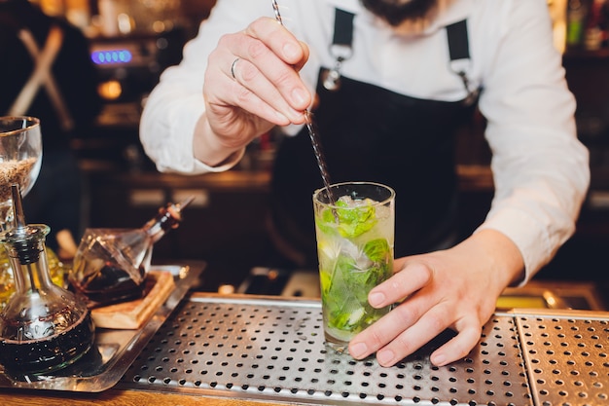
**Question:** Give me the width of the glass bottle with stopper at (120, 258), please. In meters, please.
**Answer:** 0.075m

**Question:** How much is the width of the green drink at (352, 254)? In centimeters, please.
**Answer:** 6.1cm

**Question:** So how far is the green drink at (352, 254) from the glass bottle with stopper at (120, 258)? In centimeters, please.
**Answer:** 22.0cm

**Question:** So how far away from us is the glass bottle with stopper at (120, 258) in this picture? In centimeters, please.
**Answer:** 81.6cm

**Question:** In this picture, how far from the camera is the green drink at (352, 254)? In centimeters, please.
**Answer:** 73.9cm

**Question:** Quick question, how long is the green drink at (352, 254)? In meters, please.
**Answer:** 0.139m

